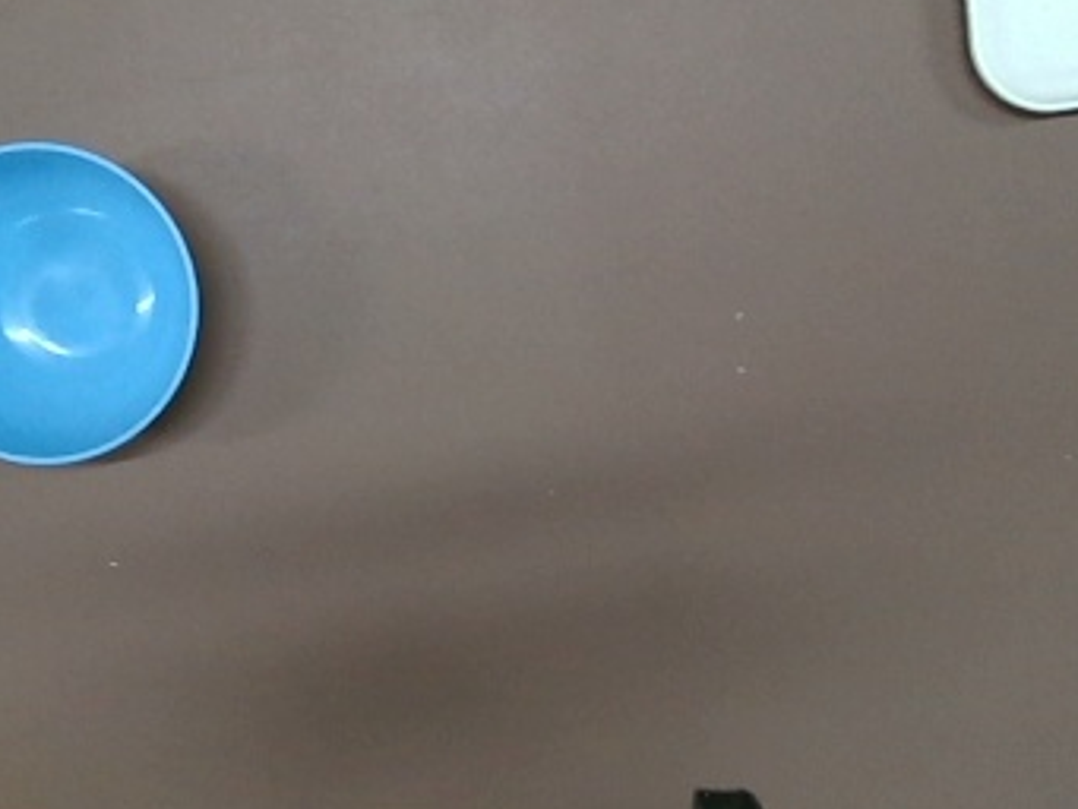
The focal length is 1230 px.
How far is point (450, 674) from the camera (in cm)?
57.2
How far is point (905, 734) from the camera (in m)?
0.567
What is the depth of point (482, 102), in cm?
55.0
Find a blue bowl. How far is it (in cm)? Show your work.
Location: (39, 279)
Edges: (39, 143), (39, 462)
Size in pixels = 462 - 143 = 319 px
Physical size ≈ 13.7 cm
Depth = focal length · physical size / size in pixels = 1230 · 13.7 / 319 = 52.8 cm
